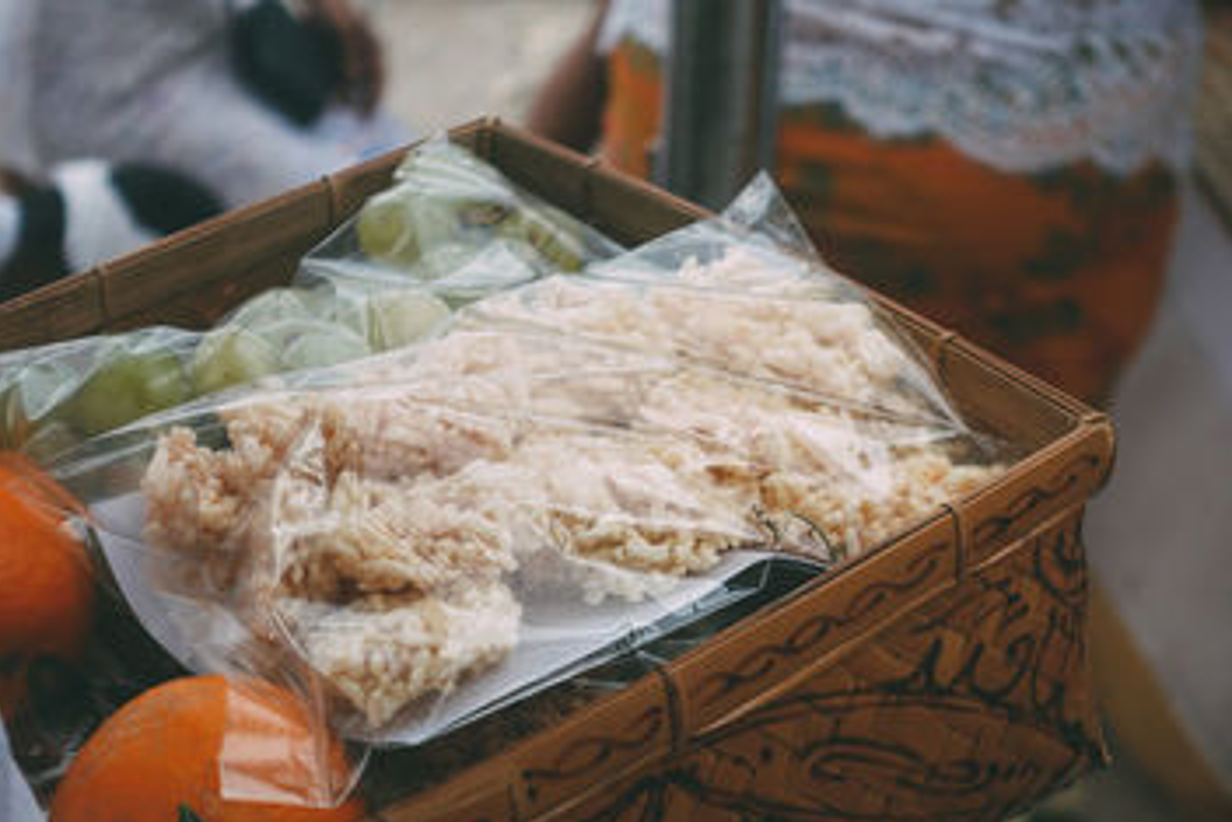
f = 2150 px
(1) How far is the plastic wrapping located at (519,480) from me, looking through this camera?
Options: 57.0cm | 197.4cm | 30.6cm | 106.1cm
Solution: 57.0cm
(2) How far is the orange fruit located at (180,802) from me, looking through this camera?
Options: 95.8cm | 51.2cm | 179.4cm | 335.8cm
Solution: 51.2cm
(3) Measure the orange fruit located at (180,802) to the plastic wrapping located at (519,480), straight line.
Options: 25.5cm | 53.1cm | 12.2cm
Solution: 12.2cm
